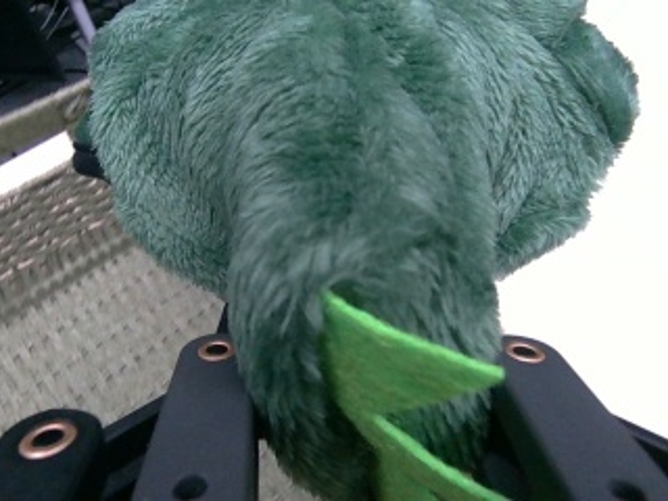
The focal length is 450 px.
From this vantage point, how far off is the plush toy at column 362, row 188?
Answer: about 67 mm
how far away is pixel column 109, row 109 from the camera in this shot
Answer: about 85 mm
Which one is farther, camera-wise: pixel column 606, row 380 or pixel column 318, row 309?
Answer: pixel column 606, row 380
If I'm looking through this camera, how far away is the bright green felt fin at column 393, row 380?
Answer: about 62 mm
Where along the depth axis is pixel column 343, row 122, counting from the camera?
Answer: about 70 mm
